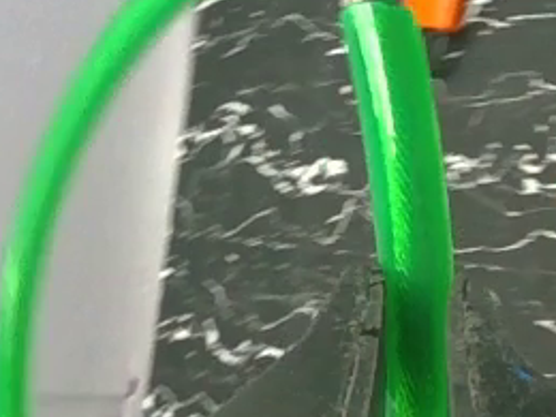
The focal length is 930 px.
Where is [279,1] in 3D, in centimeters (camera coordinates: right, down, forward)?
(0.3, -16.1, 72.3)

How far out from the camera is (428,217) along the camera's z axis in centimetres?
14.1

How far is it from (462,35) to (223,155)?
24.5 centimetres

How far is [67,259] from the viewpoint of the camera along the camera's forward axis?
0.768 meters

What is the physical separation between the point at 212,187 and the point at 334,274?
0.163 meters

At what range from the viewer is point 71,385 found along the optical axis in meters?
0.773

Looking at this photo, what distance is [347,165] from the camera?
0.637 meters

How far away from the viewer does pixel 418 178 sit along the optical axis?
0.462 feet

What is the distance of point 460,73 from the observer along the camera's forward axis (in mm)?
569

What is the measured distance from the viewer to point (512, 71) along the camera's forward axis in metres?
0.539

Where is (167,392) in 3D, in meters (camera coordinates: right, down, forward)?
(-0.083, 0.146, 0.762)

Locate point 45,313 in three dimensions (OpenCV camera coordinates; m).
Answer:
(-0.175, 0.081, 0.758)

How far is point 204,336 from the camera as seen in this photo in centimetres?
73.5

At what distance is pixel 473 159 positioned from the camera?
55.2 centimetres

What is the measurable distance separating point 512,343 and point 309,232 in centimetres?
19.2
